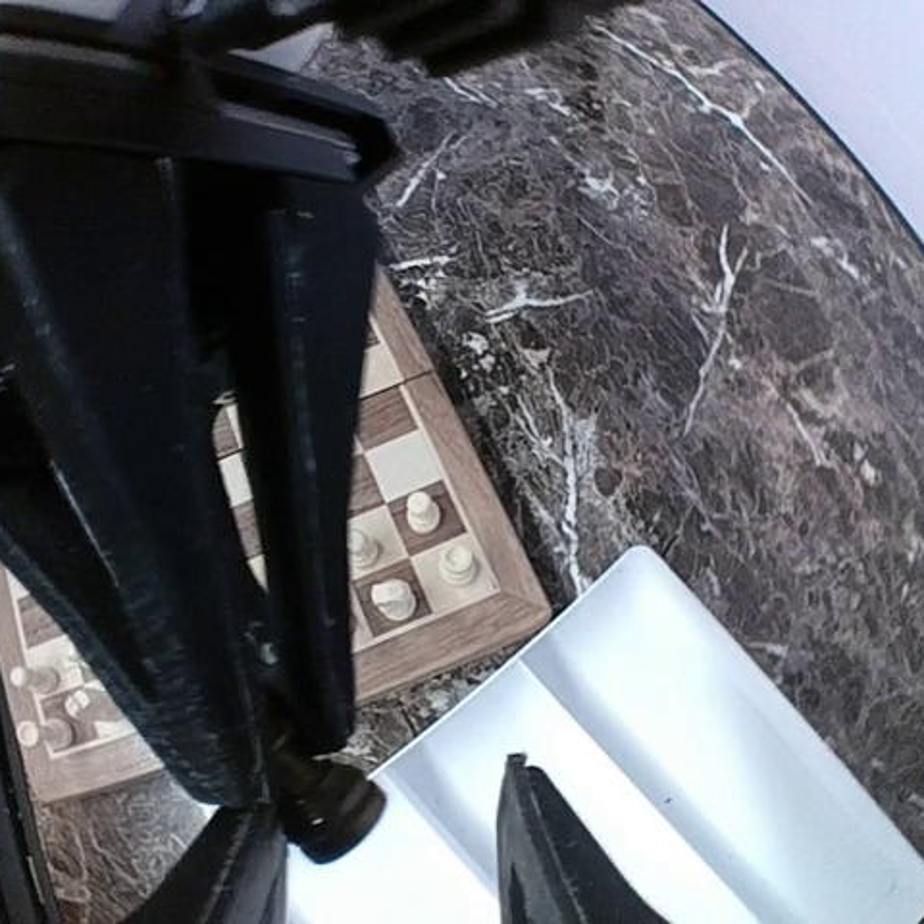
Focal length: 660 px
[request] What's the remaining forward stroke to the white divided tray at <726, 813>, in millimetres? Roughly is fine. Number only.
[reply] 107
[request] What left-right shift would put the TCP in line with the board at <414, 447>, in millimetres? Roughly is fine.
[reply] right: 11
[request] How much more must the gripper move forward for its fingers to be level with the board, in millimetres? Roughly is fine. Number only.
[reply] 244
[request] What's the horizontal offset of the white divided tray from the tool tip in this view, in millimetres? Roughly is fine.
[reply] right: 169
[request] Is the gripper's aim off the pawn at <393, 597> by no more than 40 millimetres? Answer yes or no.
[reply] No.
[request] I'm the arm. In my wrist camera, how far is the white divided tray above or below where I'm pointing, in millimetres? Roughly is fine.
[reply] down: 189
